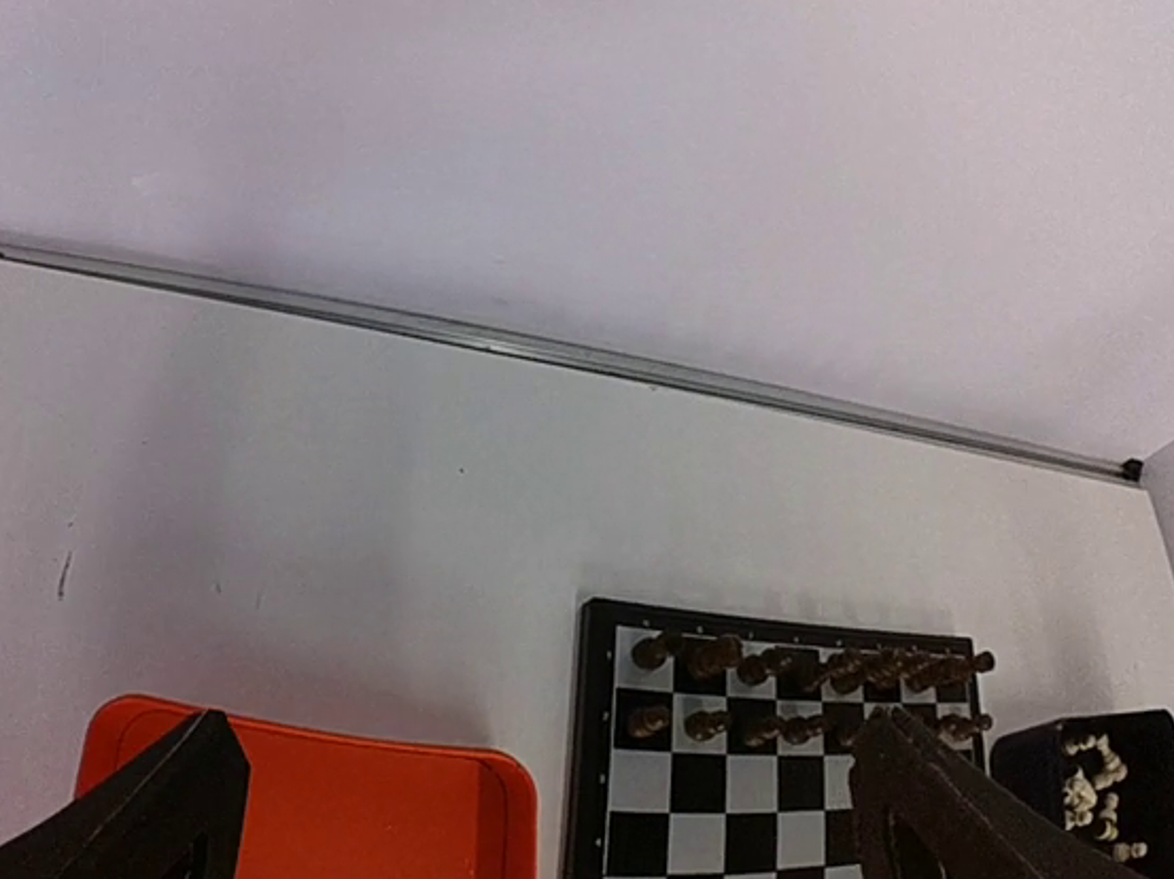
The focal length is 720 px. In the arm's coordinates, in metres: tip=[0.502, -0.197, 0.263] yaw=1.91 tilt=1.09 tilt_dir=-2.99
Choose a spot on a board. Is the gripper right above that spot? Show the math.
Board: at (737, 831)
Where the gripper would land: (364, 808)
Offset right in the image ≈ 0.183 m
Offset up in the image ≈ -0.010 m
Image right, in the arm's axes = (cos(yaw), sin(yaw)) = (cos(1.91), sin(1.91)) = (-0.333, 0.943)
Image up, in the arm's axes = (-sin(yaw), cos(yaw)) = (-0.943, -0.333)
Move = offset right × image right + offset up × image up = 0.183 × (-0.333, 0.943) + (-0.010) × (-0.943, -0.333) = (-0.052, 0.176) m
New position = tip + move = (0.502, -0.197) + (-0.052, 0.176) = (0.450, -0.021) m
Length of the move = √((-0.052)² + 0.176²) = 0.184 m
Lined up (within 0.02 m)? 0.184 ≥ 0.02, so no
